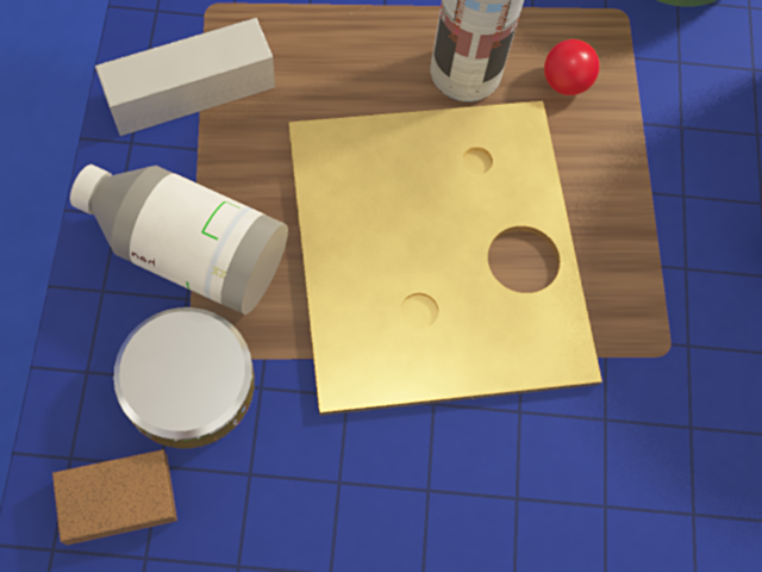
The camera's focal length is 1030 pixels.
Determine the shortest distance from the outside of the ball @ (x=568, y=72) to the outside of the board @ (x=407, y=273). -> 1 centimeter
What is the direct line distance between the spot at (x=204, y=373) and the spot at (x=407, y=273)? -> 15 centimeters
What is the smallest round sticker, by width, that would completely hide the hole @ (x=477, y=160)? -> 2 centimeters
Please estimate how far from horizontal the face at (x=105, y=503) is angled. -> 0 deg
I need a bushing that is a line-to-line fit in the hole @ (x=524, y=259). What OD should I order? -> 5 centimeters
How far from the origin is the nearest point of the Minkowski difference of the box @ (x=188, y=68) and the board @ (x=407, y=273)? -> 3 centimeters
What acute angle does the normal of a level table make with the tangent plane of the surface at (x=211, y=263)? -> 51 deg
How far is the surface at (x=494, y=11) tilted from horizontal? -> 90 deg
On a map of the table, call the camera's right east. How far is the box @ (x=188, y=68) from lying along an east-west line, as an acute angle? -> 22 deg
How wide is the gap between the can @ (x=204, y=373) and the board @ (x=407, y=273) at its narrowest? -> 4 centimeters
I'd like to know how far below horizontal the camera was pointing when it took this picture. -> 68 deg
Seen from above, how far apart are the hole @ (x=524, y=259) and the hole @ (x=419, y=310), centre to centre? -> 8 centimeters
